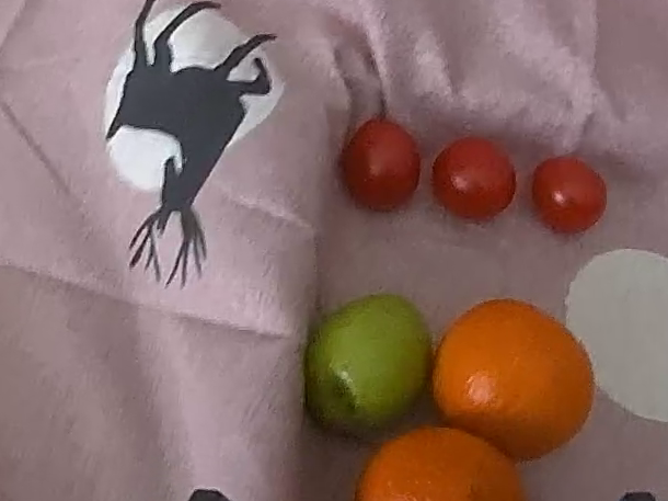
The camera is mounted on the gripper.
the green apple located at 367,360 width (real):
1.3 inches
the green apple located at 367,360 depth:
6.7 inches
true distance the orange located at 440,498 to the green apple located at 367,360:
1.6 inches
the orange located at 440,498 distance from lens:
5.9 inches
